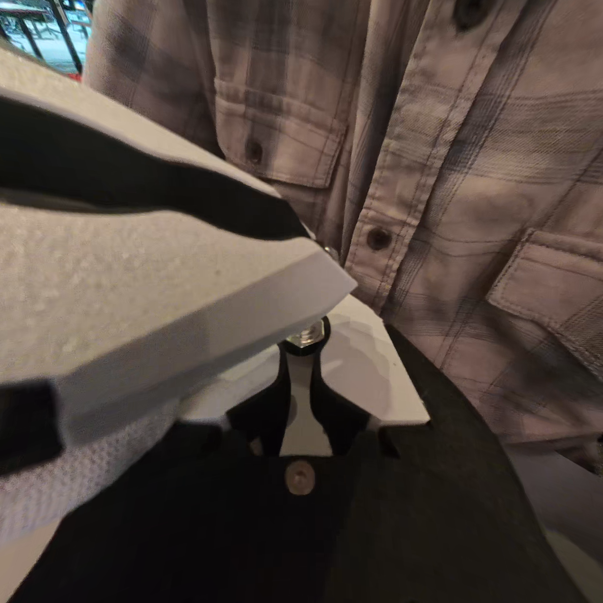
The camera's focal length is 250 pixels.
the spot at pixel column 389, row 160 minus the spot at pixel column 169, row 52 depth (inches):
-1.6
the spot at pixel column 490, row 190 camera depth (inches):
4.2
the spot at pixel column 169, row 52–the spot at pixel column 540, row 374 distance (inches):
11.6
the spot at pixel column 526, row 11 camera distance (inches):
3.4
